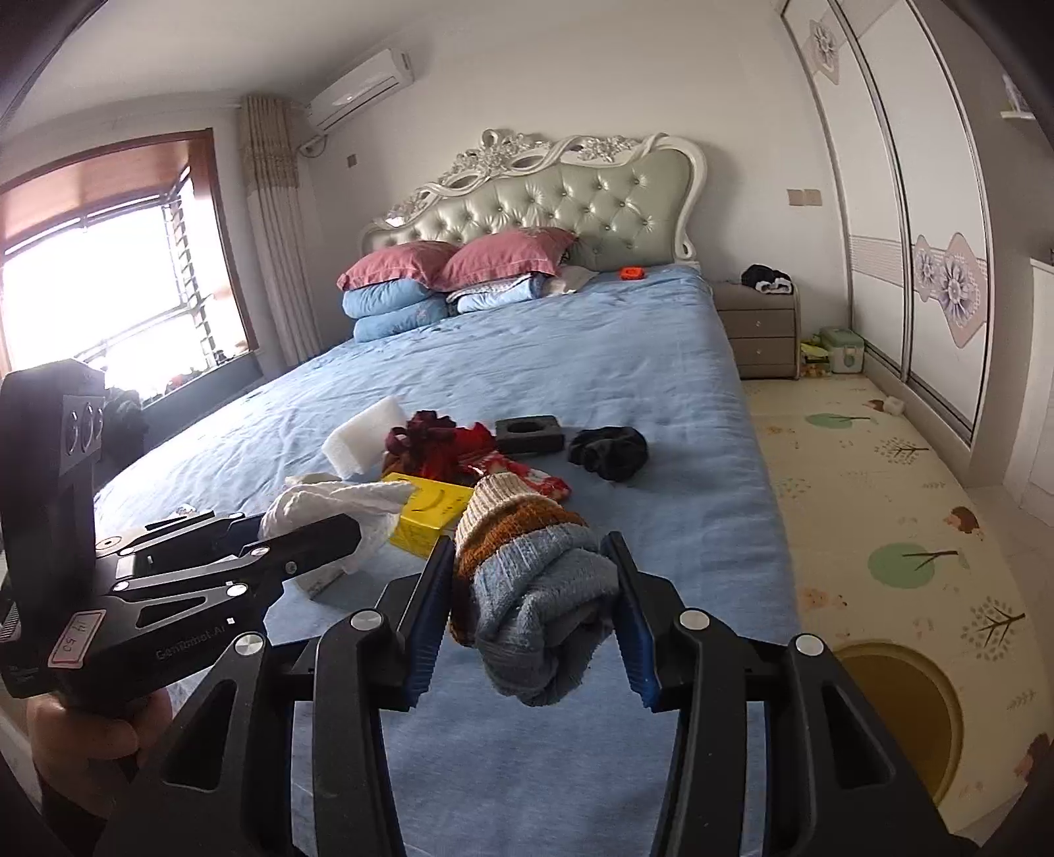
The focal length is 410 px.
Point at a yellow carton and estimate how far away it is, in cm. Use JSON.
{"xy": [433, 510], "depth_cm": 27.3}
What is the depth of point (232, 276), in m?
1.852
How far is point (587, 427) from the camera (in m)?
0.440
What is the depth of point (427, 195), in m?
2.052
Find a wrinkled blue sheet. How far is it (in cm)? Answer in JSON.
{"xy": [488, 774], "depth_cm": 13.3}
